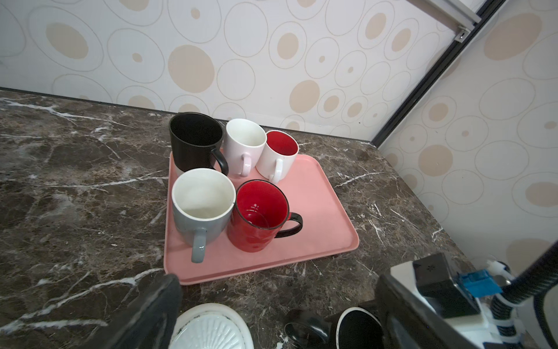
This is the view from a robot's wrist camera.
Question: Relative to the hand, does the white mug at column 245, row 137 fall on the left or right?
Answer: Left

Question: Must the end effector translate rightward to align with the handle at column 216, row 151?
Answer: No

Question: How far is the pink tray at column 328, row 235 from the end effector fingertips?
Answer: 0.351 metres

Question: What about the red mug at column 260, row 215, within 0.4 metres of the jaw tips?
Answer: Yes

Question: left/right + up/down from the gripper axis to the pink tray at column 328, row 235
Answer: Right: 0.112 metres, down: 0.212 metres

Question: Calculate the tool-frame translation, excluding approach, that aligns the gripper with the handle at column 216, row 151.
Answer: Left: 0.102 metres, down: 0.029 metres

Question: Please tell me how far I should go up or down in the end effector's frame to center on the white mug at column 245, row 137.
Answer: Down: 0.033 metres

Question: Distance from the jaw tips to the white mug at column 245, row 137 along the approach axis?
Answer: 0.338 metres

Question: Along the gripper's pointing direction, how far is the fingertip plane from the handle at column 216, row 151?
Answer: 0.246 metres

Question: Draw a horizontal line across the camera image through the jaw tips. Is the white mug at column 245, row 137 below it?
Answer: No

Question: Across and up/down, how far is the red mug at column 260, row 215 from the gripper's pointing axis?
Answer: Left: 0.030 metres, down: 0.143 metres

